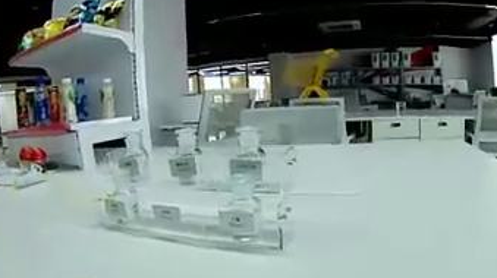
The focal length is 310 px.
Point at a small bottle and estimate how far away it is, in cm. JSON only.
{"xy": [183, 164], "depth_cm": 48.4}
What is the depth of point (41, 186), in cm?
78.0
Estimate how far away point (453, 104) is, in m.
3.838
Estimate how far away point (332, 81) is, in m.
5.873
